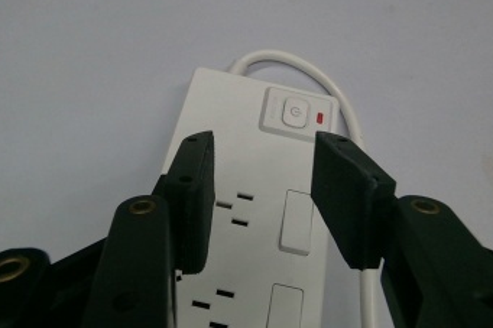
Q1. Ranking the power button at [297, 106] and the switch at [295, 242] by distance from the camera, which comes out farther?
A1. The more distant is the power button.

